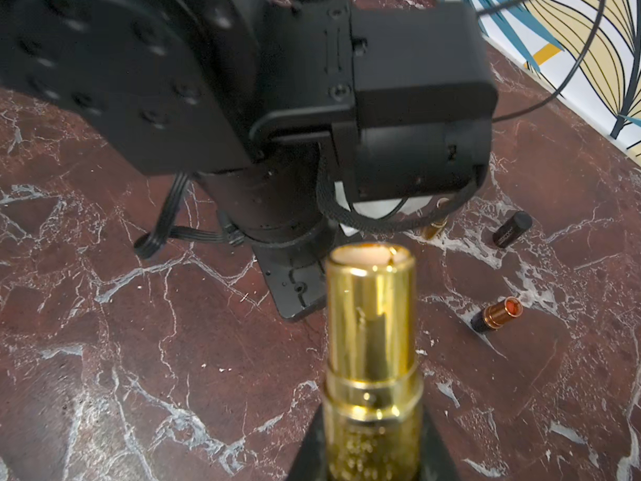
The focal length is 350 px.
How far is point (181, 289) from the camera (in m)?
0.33
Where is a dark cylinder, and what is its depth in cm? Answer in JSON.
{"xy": [519, 223], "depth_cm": 35.9}
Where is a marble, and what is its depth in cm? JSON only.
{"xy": [116, 380], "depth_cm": 28.7}
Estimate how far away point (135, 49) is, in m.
0.08
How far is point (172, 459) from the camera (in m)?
0.27
